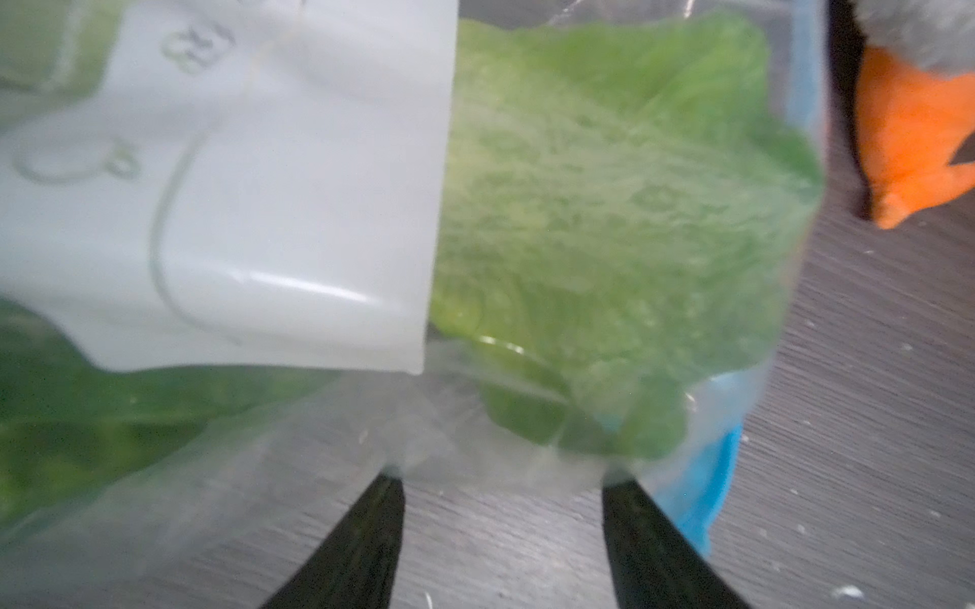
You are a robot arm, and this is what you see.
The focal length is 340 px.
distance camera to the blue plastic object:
164 mm
